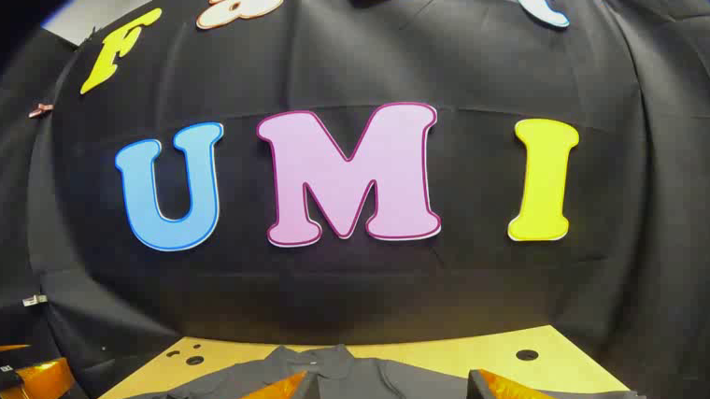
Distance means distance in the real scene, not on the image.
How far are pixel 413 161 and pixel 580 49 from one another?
669 millimetres

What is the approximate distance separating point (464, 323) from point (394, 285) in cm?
22.3

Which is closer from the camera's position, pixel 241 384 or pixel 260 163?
pixel 241 384

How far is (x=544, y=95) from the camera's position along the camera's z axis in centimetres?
60.0

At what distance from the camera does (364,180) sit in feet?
2.020

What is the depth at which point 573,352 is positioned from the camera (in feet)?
1.540

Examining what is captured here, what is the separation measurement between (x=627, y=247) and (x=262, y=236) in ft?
3.339

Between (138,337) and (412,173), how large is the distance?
919 millimetres

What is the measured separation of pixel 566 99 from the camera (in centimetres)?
59.9

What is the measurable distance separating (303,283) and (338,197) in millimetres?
229

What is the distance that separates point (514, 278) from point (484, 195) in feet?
0.823

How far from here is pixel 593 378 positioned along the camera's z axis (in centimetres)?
34.6

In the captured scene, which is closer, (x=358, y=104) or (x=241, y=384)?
(x=241, y=384)

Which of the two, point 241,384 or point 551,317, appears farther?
point 551,317

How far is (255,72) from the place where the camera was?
0.599m

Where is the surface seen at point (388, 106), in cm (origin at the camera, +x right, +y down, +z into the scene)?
(6.5, -22.6, 60.7)

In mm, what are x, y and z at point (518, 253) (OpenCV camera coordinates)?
(392, 136, 630)

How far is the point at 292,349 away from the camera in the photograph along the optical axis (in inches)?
25.83

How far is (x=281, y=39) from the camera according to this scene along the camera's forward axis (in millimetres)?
590

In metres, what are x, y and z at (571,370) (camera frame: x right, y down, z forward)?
(0.446, 0.384, 0.402)

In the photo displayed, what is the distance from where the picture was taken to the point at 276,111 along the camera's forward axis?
607 mm
